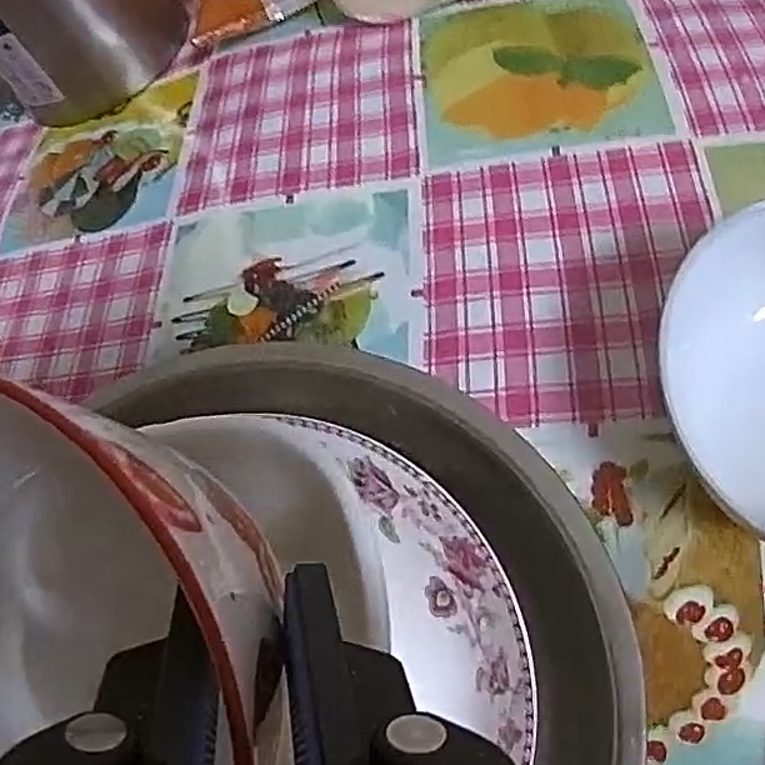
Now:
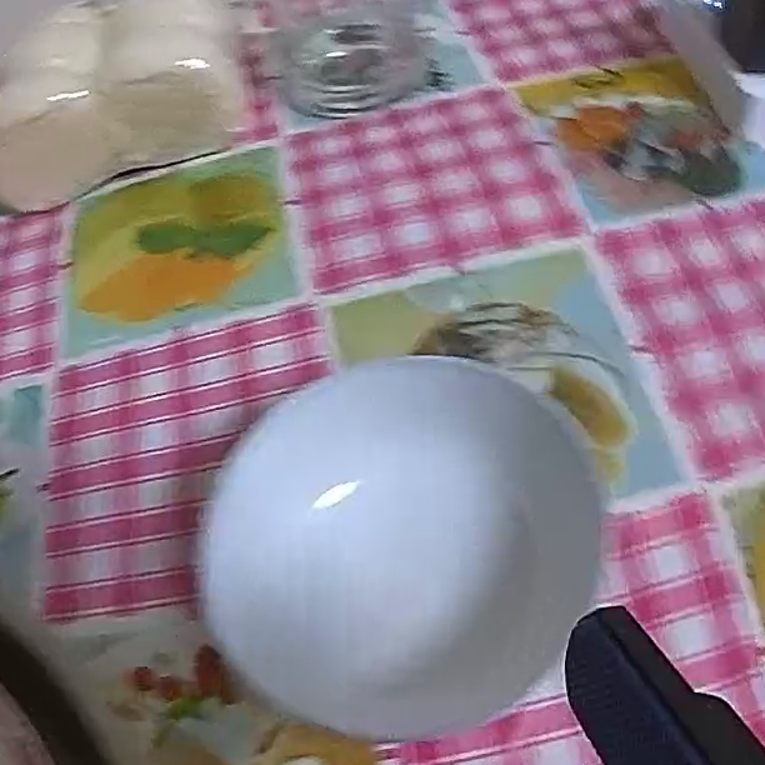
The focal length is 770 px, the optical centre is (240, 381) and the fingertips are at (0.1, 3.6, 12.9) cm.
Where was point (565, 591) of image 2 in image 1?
out of view
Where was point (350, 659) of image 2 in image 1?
out of view
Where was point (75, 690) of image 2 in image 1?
[535, 484]
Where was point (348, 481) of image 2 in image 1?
out of view
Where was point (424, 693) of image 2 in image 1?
out of view
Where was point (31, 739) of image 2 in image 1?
[475, 539]
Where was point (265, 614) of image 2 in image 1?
[711, 420]
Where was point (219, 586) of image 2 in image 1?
[678, 388]
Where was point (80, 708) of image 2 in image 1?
[545, 502]
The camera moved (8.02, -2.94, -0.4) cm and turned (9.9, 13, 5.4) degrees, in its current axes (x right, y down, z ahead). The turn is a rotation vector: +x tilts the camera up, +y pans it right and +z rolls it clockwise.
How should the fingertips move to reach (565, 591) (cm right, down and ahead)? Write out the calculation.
Same point in image 1: out of view, so can't triangulate
Depth by eye ≈ 18.8 cm
Right of the camera ≈ 8.7 cm
Down from the camera ≈ 5.6 cm
From the fingertips = (right, down, depth) - fingertips = (8.7, 5.6, 18.8) - (0.1, 3.6, 12.9) = (8.6, 2.0, 5.9) cm
Is that point where the fingertips would close? no
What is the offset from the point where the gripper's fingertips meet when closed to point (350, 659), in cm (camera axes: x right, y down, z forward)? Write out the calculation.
Same point in image 1: out of view, so can't triangulate
Depth by eye ≈ 21.9 cm
Right of the camera ≈ 3.3 cm
Down from the camera ≈ 8.3 cm
From the fingertips = (right, down, depth) - fingertips = (3.3, 8.3, 21.9) - (0.1, 3.6, 12.9) = (3.2, 4.7, 9.0) cm
Is that point where the fingertips would close? no
